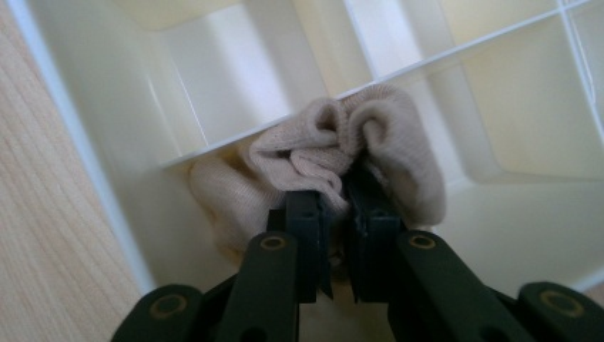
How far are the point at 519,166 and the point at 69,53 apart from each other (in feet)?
0.648

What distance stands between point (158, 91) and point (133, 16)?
0.032 metres

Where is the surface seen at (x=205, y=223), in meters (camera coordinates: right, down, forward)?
(-0.037, 0.020, 0.119)

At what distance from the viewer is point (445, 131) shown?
14.0 cm

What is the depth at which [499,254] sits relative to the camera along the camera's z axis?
0.470 feet

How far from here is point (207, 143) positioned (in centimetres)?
13.0

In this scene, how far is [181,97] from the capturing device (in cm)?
12.8

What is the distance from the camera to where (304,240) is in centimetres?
7.4

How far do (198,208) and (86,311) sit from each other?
0.211 feet

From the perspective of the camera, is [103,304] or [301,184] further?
[103,304]

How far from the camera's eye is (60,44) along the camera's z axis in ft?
0.401

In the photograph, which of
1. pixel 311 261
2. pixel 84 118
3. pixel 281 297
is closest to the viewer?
pixel 281 297

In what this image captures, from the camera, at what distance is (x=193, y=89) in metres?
0.128

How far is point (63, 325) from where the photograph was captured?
12.6 cm

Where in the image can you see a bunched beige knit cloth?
[335,153]

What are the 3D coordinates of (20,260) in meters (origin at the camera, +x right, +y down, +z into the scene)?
(-0.113, 0.036, 0.123)

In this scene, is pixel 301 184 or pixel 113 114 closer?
pixel 301 184

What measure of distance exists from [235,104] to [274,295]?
0.308ft
